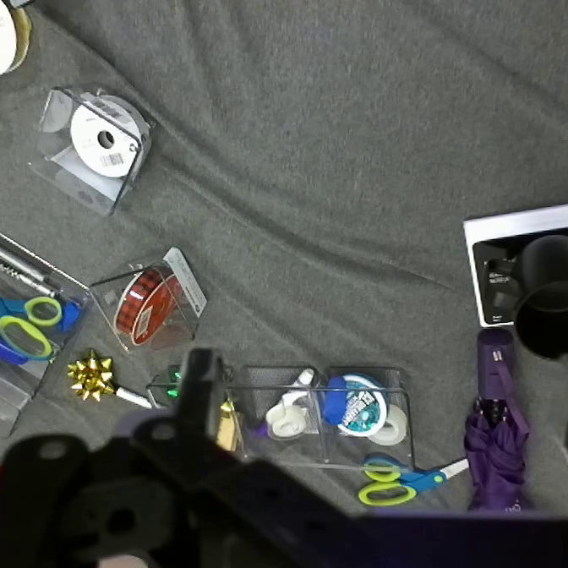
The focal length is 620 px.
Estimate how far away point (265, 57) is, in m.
0.603
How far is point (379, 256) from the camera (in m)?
0.685
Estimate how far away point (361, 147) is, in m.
0.627
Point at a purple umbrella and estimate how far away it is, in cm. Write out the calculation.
Position in the image: (497, 428)
Edge pixels: (466, 420), (524, 419)
Size in pixels = √((524 - 466)² + (420 - 419)²) = 58 px
Actual size ≈ 6.6 cm
Distance from the camera = focal length × actual size / size in pixels = 620 × 6.6 / 58 = 70.6 cm
